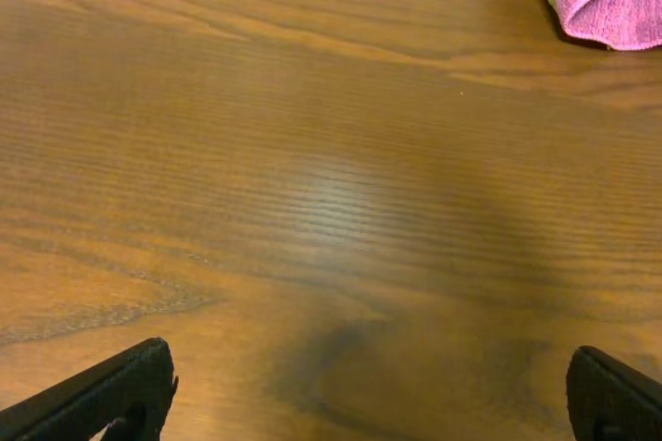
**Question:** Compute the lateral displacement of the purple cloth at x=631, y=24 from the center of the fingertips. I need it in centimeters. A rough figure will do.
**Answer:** 21 centimeters to the right

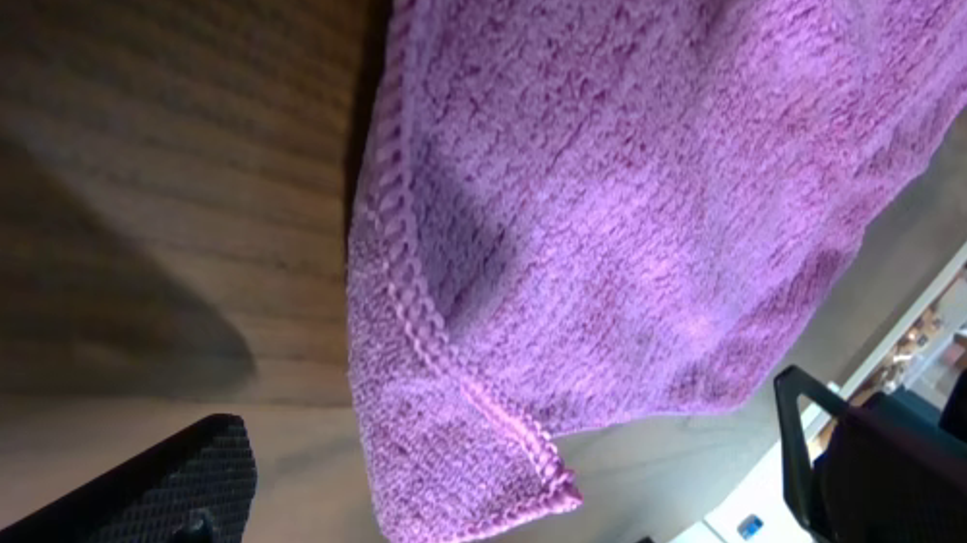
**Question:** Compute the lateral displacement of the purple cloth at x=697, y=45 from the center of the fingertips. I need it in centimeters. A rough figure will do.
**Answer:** 3 centimeters to the right

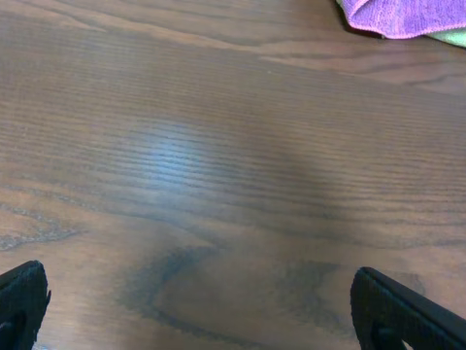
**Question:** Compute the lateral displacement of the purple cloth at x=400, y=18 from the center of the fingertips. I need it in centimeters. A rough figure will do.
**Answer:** 21 centimeters to the right

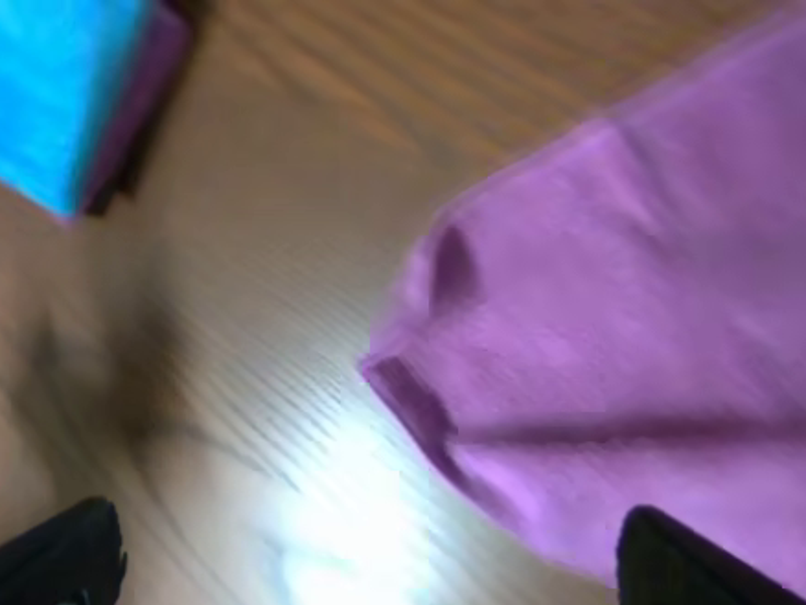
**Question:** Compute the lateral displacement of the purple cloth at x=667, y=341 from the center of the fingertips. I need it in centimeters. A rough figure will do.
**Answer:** 12 centimeters to the right

